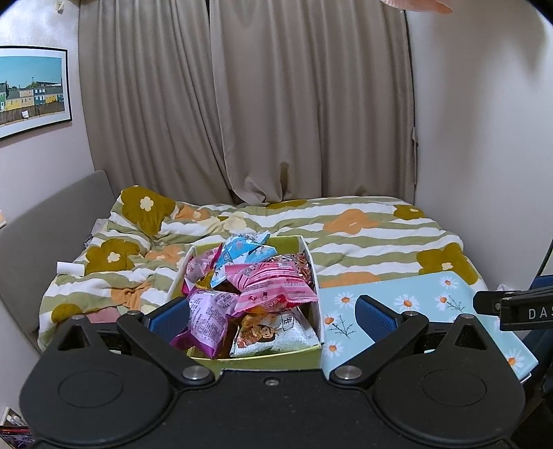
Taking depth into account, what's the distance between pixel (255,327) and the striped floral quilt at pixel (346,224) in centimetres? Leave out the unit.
99.6
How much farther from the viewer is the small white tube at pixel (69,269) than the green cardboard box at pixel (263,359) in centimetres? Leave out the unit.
53.5
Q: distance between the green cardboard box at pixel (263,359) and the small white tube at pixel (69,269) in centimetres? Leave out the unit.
100.1
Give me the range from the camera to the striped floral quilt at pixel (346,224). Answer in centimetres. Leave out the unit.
123.7
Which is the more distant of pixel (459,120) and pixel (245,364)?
pixel (459,120)
